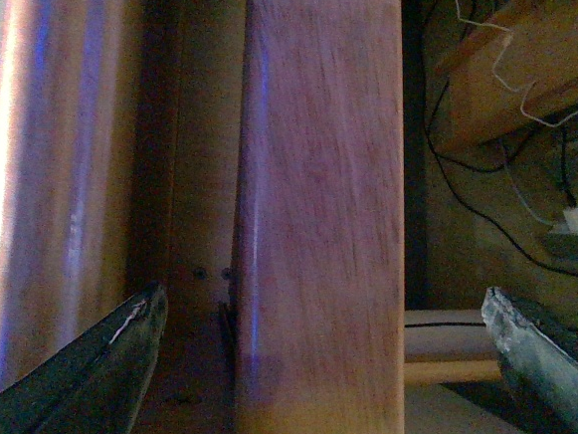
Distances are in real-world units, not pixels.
Distance, the point at <509, 385> to the point at <131, 329>?
86 mm.
Guess how far the point at <282, 103> is from the lens.
94 mm.
Is the point at <245, 344> nearer than 200 mm to the camera or not?
Yes.
Give me the range from the camera to the point at <509, 385>.
92 mm.
What distance is the point at <377, 305> from the camera at?
94 mm.
Tell me the distance between the camera and the point at <319, 1>.
97 mm.
